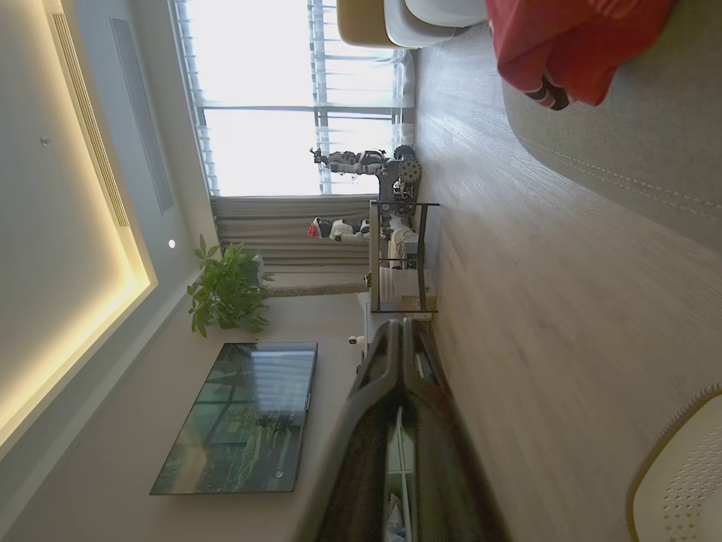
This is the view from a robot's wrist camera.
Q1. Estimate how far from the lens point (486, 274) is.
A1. 59.2 in

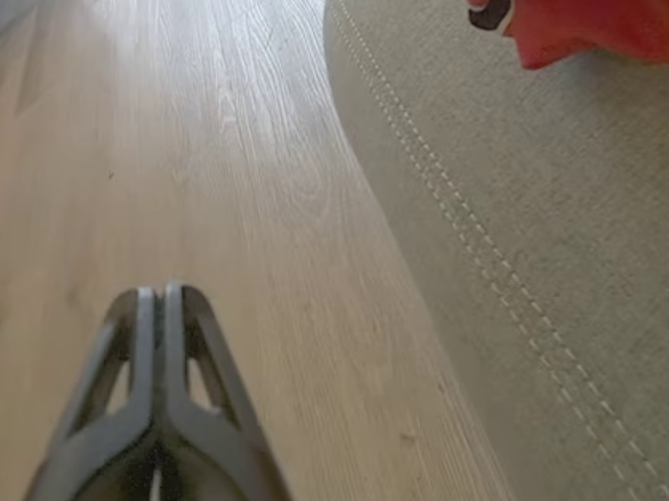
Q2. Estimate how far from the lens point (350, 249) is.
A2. 32.3 in

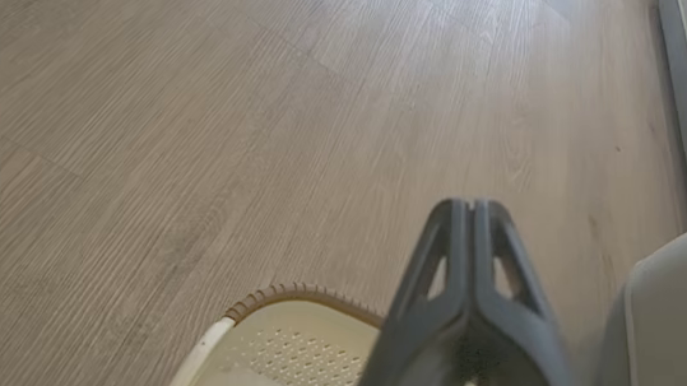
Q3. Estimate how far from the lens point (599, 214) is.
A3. 36.8 in

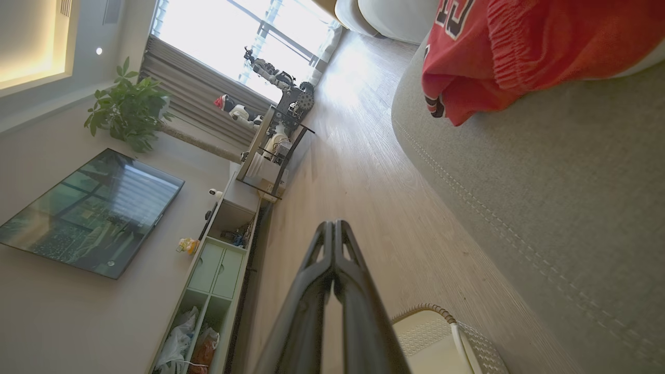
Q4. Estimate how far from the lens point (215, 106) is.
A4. 139.8 in

